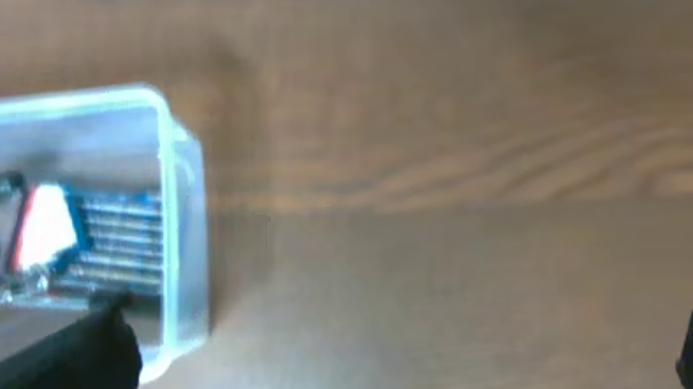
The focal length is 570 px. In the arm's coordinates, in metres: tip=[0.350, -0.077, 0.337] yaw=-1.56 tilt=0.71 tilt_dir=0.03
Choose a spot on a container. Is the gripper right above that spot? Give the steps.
Container: at (95, 139)
Going straight down, the gripper lands at: (416, 318)
Gap right in the picture ≈ -0.250 m
Gap up in the picture ≈ 0.132 m
Picture right, in the arm's axes = (cos(yaw), sin(yaw)) = (cos(-1.56), sin(-1.56)) = (0.011, -1.000)
Picture up, in the arm's axes = (-sin(yaw), cos(yaw)) = (1.000, 0.011)
Move = gap right × picture right + gap up × picture up = -0.250 × (0.011, -1.000) + 0.132 × (1.000, 0.011) = (0.129, 0.251) m
New position = tip + move = (0.350, -0.077) + (0.129, 0.251) = (0.479, 0.174) m
Length of the move = √(0.129² + 0.251²) = 0.282 m
Lined up (within 0.02 m)? 0.282 ≥ 0.02, so no
